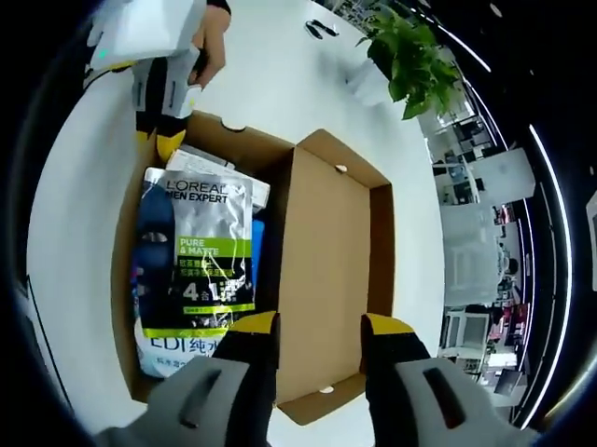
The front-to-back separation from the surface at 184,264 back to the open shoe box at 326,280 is 7 cm.
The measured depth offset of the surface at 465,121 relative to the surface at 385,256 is 336 cm.
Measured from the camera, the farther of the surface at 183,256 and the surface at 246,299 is the surface at 246,299.
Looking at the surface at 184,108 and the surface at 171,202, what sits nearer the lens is the surface at 184,108.
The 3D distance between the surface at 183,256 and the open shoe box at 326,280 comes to 15 cm.
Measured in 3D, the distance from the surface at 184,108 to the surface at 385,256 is 30 cm.
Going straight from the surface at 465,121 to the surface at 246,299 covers 633 cm.
